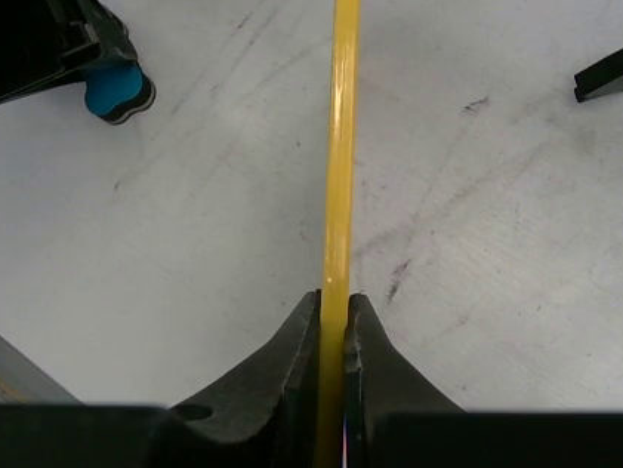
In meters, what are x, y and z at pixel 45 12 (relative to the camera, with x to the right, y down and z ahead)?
(-0.121, -0.101, 0.276)

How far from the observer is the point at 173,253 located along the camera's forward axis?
0.357 metres

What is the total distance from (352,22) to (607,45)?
24.8 centimetres

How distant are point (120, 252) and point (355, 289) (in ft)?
0.487

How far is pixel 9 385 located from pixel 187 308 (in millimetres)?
126

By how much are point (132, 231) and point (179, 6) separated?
149mm

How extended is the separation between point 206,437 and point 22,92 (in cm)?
30.6

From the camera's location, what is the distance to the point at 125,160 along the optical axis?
0.376 meters

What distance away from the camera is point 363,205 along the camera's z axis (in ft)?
1.096

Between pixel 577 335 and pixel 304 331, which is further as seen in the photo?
pixel 577 335

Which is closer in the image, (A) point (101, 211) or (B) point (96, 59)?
(B) point (96, 59)

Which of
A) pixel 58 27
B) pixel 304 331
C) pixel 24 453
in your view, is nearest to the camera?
pixel 24 453

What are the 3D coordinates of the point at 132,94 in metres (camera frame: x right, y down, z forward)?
(-0.108, -0.085, 0.362)

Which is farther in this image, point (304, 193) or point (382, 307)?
point (304, 193)

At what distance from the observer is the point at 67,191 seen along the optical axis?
382 mm

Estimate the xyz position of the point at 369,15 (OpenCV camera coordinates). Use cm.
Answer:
(3.6, -13.3, 35.3)

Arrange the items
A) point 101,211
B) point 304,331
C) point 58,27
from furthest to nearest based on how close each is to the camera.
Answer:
point 101,211, point 58,27, point 304,331

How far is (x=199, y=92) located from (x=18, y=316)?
17.9cm

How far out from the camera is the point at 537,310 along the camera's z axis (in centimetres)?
30.1

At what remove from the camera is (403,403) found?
0.081 meters

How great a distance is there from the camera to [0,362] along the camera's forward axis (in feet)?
1.234

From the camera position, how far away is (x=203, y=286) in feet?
1.144

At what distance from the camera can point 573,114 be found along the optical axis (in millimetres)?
313
